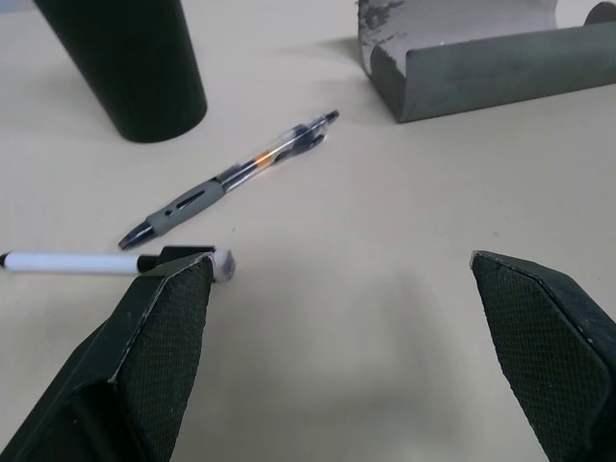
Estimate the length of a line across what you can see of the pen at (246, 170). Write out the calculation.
Real size ~ 15.2 cm
Opposite edges: (118, 244), (337, 118)
Size in pixels = sqrt((337 - 118)**2 + (244 - 118)**2) = 253 px
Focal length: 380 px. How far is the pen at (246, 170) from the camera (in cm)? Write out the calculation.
Depth = focal length * real size / size in pixels = 380 * 15.2 / 253 = 22.8 cm
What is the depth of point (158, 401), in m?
0.066
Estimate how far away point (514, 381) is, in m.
0.082
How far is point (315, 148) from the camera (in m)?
0.237
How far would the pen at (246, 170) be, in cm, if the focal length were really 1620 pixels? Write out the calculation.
Depth = focal length * real size / size in pixels = 1620 * 15.2 / 253 = 97.3 cm
